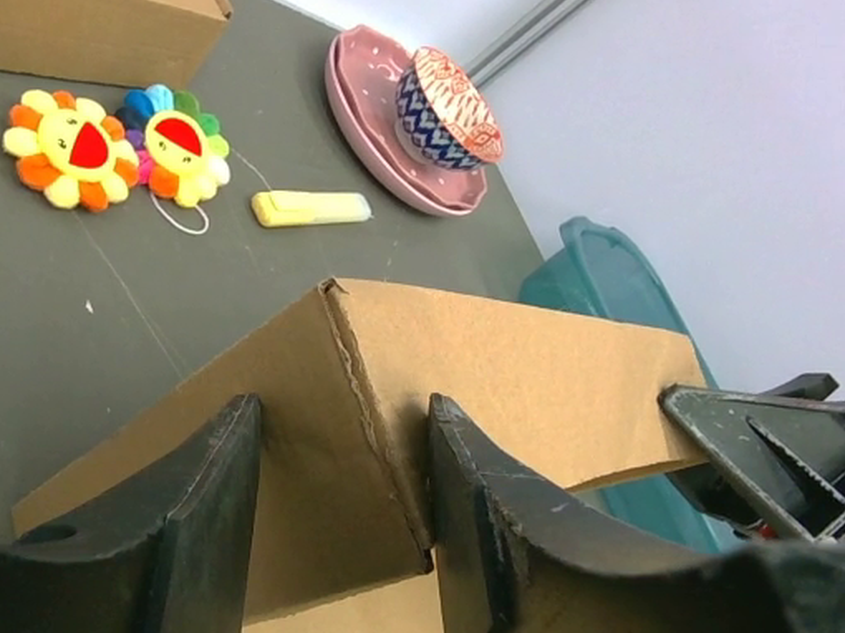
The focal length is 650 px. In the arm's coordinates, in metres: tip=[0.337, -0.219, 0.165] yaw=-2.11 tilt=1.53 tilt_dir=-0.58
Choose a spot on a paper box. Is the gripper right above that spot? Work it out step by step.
Paper box: at (345, 370)
Spot straight below the gripper: (340, 412)
Gap right in the picture ≈ -0.013 m
Gap up in the picture ≈ 0.000 m
Picture right, in the arm's axes = (cos(yaw), sin(yaw)) = (cos(-2.11), sin(-2.11)) = (-0.513, -0.858)
Picture up, in the arm's axes = (-sin(yaw), cos(yaw)) = (0.858, -0.513)
Move = gap right * picture right + gap up * picture up = -0.013 * (-0.513, -0.858) + 0.000 * (0.858, -0.513) = (0.007, 0.011) m
New position = tip + move = (0.337, -0.219) + (0.007, 0.011) = (0.344, -0.208) m
Distance to move = sqrt(0.007^2 + 0.011^2) = 0.013 m
Lined up (within 0.02 m)? 0.013 < 0.02, so yes
